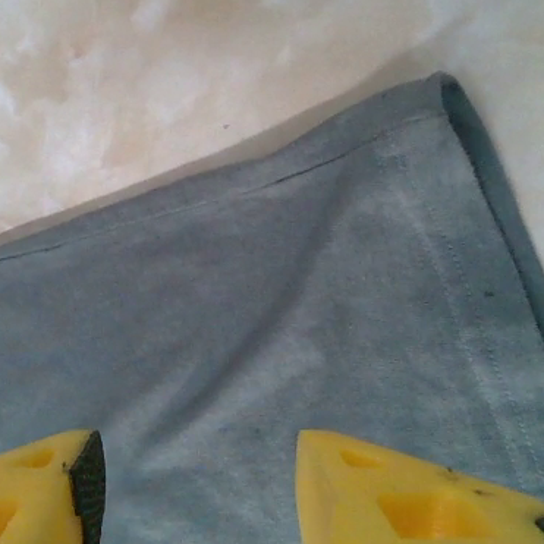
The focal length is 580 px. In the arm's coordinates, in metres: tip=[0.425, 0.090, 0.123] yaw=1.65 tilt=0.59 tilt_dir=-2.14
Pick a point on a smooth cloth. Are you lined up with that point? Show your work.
Smooth cloth: at (333, 285)
Spot straight below the gripper: (353, 314)
Error right in the image: about -0.006 m
Error up in the image: about 0.010 m
Image right, in the arm's axes = (cos(yaw), sin(yaw)) = (cos(1.65), sin(1.65)) = (-0.079, 0.997)
Image up, in the arm's axes = (-sin(yaw), cos(yaw)) = (-0.997, -0.079)
Move = error right * image right + error up * image up = -0.006 * (-0.079, 0.997) + 0.010 * (-0.997, -0.079) = (-0.009, -0.007) m
New position = tip + move = (0.425, 0.090) + (-0.009, -0.007) = (0.416, 0.083) m
Distance to move = sqrt((-0.009)^2 + (-0.007)^2) = 0.011 m
Lined up (within 0.02 m)? 0.011 < 0.02, so yes
